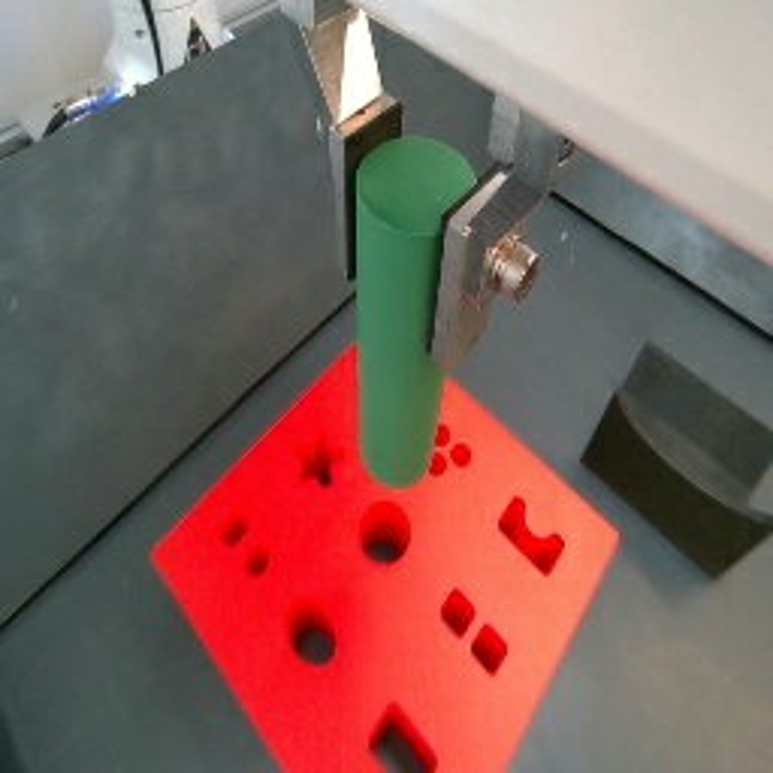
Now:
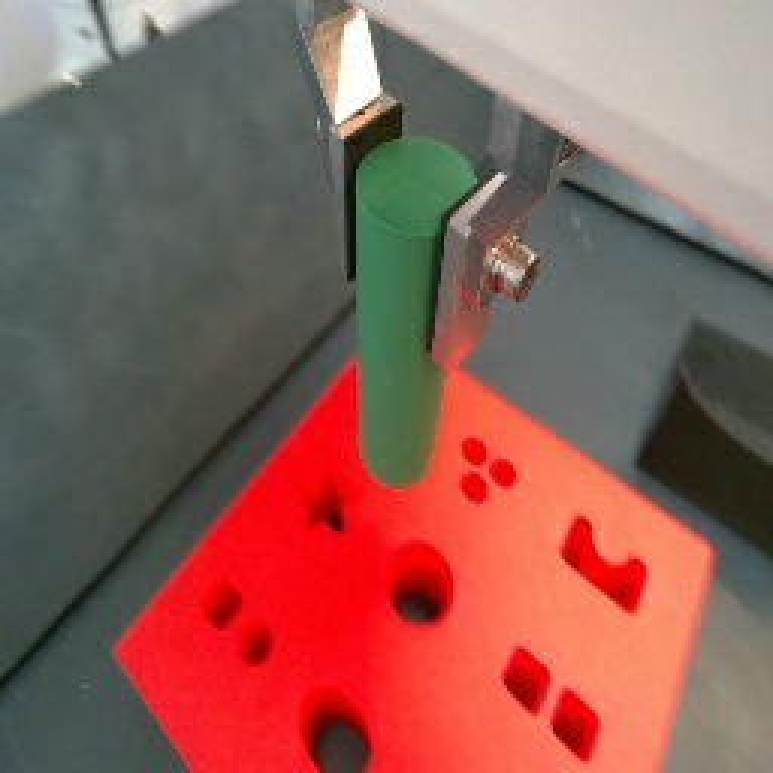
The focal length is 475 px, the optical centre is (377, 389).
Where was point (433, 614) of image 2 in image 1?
[393, 557]
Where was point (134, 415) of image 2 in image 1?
[169, 373]
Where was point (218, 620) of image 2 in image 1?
[229, 541]
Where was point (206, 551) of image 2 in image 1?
[223, 488]
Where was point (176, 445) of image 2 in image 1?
[201, 400]
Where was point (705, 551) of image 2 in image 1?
[614, 536]
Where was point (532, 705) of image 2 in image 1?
[459, 631]
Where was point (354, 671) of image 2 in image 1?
[329, 591]
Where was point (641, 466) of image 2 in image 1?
[585, 464]
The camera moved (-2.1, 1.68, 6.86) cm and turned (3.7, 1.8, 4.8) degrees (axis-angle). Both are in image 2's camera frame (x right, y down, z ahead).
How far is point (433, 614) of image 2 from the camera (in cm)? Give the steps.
Same point in image 1: (393, 557)
Lens distortion: small, but non-square pixels can throw off triangulation
Depth by eye: about 28.4 cm
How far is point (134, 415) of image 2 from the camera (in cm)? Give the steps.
Same point in image 1: (169, 373)
Lens distortion: small
Without the rotation = (169, 373) rotated by (-3.7, -1.8, -4.8) degrees = (151, 422)
Disparity in x = 151 - 134 = 17 px
Pixels from centre = 151 - 377 = -226 px
Depth = (focal length * move right - pixels from centre * move ahead) / disparity = (475 * (-2.1) - (-226) * 6.86) / 17 = (-997.5 - (-1550.36)) / 17 = 552.86 / 17 = 32.5 cm
